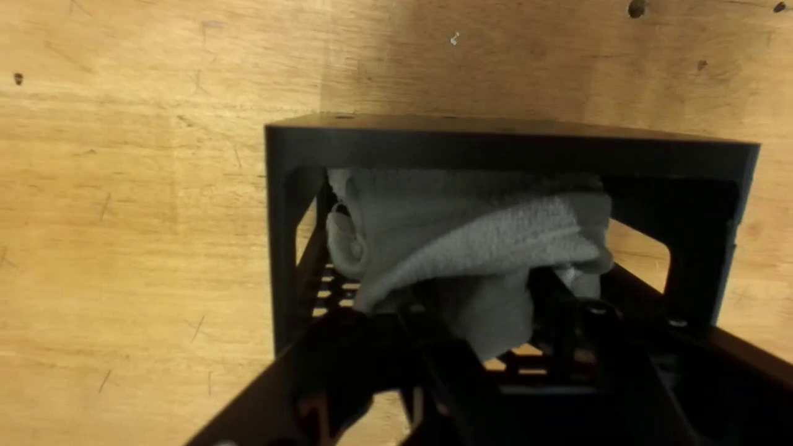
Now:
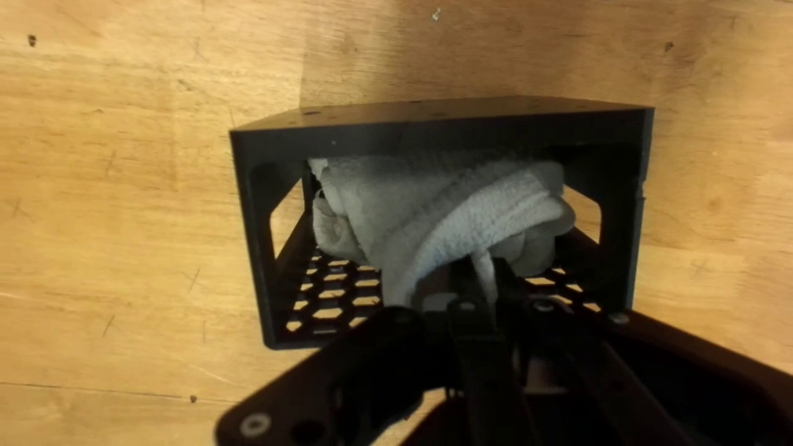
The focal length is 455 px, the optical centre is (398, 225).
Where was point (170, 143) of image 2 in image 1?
[169, 183]
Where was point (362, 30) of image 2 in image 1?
[376, 58]
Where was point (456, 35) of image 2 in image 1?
[477, 60]
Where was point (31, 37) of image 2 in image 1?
[17, 75]
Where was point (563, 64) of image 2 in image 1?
[591, 87]
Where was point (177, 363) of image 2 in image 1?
[180, 418]
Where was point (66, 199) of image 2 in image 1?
[57, 246]
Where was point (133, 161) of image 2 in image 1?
[130, 204]
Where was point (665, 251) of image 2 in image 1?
hidden
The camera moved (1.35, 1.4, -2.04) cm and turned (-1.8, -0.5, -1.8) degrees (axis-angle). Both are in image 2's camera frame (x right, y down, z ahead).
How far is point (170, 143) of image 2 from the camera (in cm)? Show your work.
Same point in image 1: (169, 183)
Lens distortion: small
Corrected for the turn = (169, 183) rotated by (1.8, 0.5, 1.8) degrees = (175, 162)
Shift in y = 162 − 143 = 19 px
Pixels from centre = 162 − 225 = -63 px
Depth = (focal length × move down − pixels from centre × move ahead) ÷ shift = (455 × 1.4 − (-63) × (-2.04)) ÷ 19 = (637 − 128.52) ÷ 19 = 508.48 ÷ 19 = 26.8 cm
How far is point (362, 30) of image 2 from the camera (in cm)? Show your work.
Same point in image 1: (376, 58)
Lens distortion: small
Corrected for the turn = (376, 58) rotated by (1.8, 0.5, 1.8) degrees = (385, 41)
Shift in x = 385 − 362 = 23 px
Pixels from centre = 385 − 398 = -13 px
Depth = (focal length × move right − pixels from centre × move ahead) ÷ shift = (455 × 1.35 − (-13) × (-2.04)) ÷ 23 = (614.25 − 26.52) ÷ 23 = 587.73 ÷ 23 = 25.6 cm
